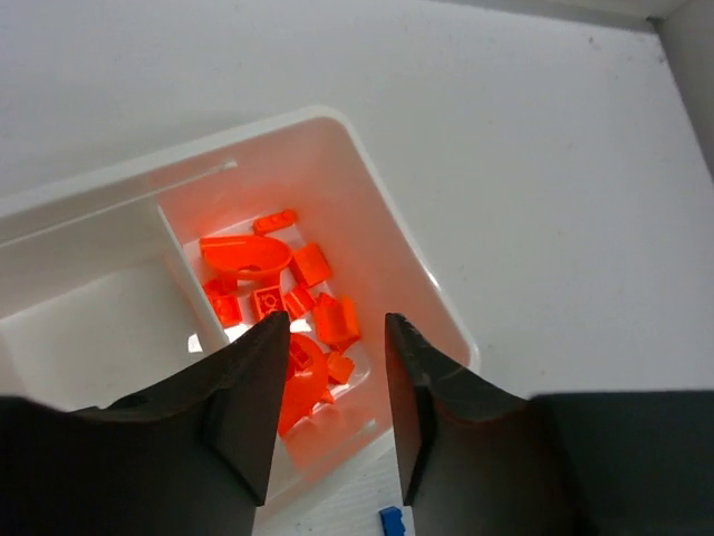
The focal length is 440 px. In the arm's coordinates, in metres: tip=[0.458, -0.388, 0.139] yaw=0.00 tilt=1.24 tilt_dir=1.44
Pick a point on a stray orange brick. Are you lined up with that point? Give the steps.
Stray orange brick: at (310, 268)
Going straight down, the gripper lands at: (278, 364)
Error right in the image ≈ 0.011 m
Error up in the image ≈ 0.053 m
Image right, in the arm's axes = (cos(yaw), sin(yaw)) = (cos(0.00), sin(0.00)) = (1.000, 0.000)
Image up, in the arm's axes = (-sin(yaw), cos(yaw)) = (0.000, 1.000)
Move = error right × image right + error up × image up = 0.011 × (1.000, 0.000) + 0.053 × (0.000, 1.000) = (0.011, 0.053) m
Target = tip + move = (0.458, -0.388) + (0.011, 0.053) = (0.469, -0.335) m
Length of the move = √(0.011² + 0.053²) = 0.054 m
Lined up (within 0.02 m)? 0.054 ≥ 0.02, so no
